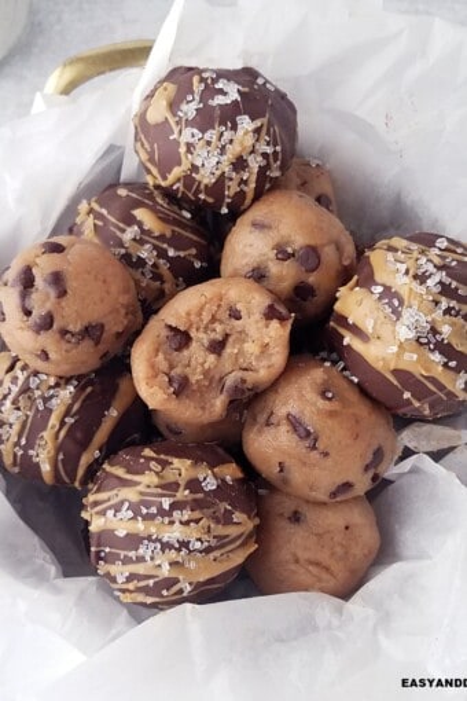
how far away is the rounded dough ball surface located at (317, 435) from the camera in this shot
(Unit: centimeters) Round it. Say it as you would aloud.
Thirty-two centimetres
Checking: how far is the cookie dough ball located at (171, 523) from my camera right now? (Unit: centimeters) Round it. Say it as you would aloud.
Thirty-one centimetres
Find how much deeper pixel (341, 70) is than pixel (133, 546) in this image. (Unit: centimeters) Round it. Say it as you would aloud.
Six centimetres
